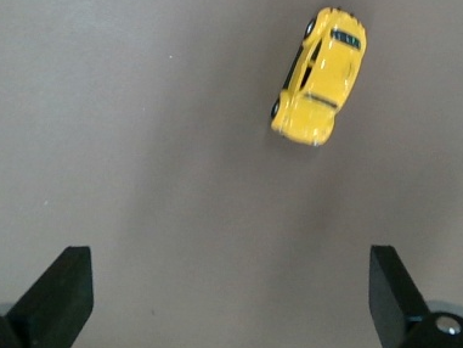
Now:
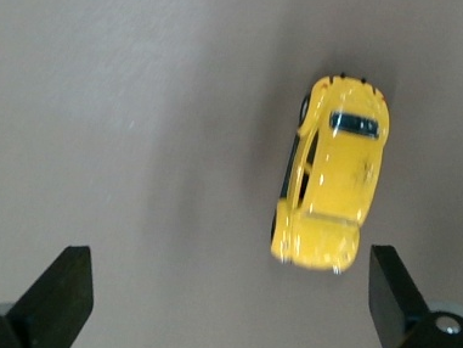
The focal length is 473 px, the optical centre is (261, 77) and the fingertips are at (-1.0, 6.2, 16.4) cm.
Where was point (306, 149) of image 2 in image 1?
[311, 52]
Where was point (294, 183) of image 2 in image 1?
[297, 77]
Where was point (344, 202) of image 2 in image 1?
[333, 88]
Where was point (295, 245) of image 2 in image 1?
[290, 122]
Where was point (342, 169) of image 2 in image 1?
[335, 64]
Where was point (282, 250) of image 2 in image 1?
[280, 125]
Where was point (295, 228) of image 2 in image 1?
[294, 107]
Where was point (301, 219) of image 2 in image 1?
[300, 100]
